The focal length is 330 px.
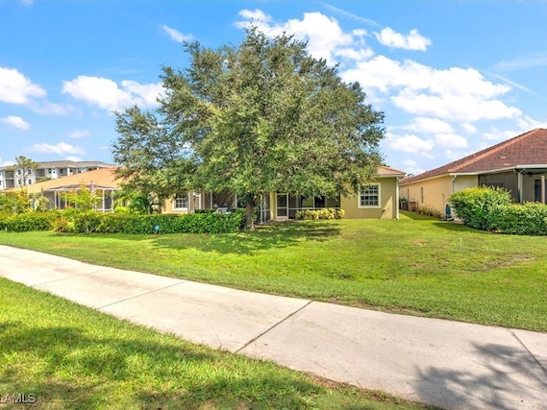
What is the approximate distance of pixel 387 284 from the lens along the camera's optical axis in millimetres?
6657

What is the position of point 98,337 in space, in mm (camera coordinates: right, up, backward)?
(-1923, -1458, -3702)

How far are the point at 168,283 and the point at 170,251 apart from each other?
467 centimetres

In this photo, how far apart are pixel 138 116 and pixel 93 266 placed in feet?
29.6

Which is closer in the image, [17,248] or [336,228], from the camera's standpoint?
[17,248]

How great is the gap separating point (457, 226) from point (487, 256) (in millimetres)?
6901

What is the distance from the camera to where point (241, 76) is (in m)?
13.0

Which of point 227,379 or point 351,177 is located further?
point 351,177

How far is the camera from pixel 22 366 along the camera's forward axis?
119 inches

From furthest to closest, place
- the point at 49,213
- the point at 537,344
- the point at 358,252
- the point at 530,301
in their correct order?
the point at 49,213
the point at 358,252
the point at 530,301
the point at 537,344

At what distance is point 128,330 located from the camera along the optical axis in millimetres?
4054

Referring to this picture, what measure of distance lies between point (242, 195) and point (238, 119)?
11.4 ft

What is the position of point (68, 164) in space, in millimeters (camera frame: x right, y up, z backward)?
(-44238, 8745, -72837)

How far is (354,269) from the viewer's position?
8300mm

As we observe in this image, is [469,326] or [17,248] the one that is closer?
[469,326]

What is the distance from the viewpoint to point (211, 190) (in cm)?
1299

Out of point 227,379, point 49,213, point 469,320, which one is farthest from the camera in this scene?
point 49,213

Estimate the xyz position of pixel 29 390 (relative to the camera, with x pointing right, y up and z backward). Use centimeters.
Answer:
(-192, -146, -266)

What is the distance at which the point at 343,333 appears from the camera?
13.3 ft

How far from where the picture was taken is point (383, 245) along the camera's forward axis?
1080 centimetres

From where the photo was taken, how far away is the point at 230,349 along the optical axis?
144 inches

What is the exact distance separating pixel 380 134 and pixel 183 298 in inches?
492

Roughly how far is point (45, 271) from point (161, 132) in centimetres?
916
